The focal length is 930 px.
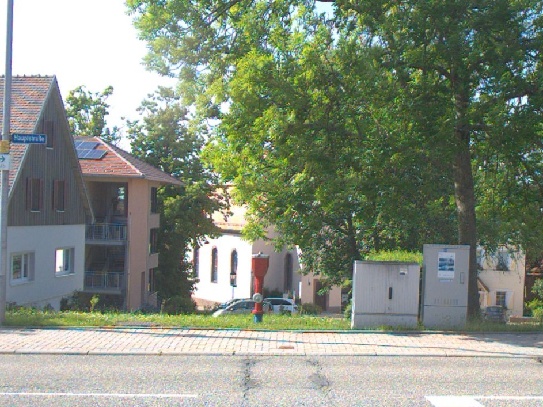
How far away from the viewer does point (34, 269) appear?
1682 inches

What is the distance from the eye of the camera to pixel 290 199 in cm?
1647

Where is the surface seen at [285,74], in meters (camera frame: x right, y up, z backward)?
(0.29, 2.44, -18.67)

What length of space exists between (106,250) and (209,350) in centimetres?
5712

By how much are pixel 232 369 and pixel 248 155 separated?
8.31 metres

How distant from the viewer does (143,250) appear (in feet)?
220

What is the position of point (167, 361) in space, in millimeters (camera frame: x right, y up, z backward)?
(-1376, -1999, -12356)

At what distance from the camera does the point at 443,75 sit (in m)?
18.8

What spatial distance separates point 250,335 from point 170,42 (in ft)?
20.7

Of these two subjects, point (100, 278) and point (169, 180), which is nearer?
point (100, 278)

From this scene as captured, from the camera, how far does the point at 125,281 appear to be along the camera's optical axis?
206 feet

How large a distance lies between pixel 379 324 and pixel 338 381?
5.12 m

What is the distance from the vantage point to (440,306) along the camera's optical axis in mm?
15771

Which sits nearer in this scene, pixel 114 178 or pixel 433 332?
pixel 433 332

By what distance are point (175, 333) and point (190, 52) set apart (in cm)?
552

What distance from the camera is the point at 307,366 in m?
11.9

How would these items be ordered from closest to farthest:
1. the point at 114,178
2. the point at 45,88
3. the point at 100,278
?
1. the point at 45,88
2. the point at 114,178
3. the point at 100,278

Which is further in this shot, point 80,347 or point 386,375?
point 80,347

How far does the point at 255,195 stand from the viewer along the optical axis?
19330 mm

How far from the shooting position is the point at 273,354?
513 inches

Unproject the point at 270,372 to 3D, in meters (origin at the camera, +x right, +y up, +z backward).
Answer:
(-0.01, -1.97, -11.33)

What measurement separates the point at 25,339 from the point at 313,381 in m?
5.55

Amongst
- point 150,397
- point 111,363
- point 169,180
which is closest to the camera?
point 150,397
